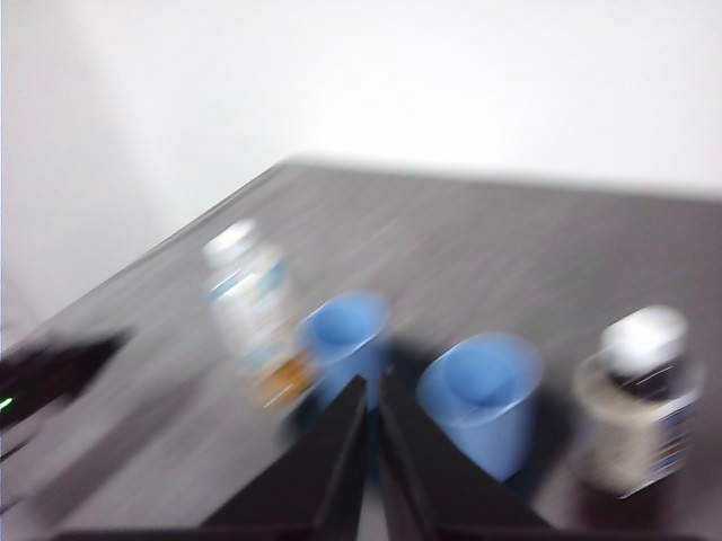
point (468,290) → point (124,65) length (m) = 1.024
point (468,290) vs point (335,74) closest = point (468,290)
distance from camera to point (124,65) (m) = 1.203
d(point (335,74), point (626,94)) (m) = 0.485
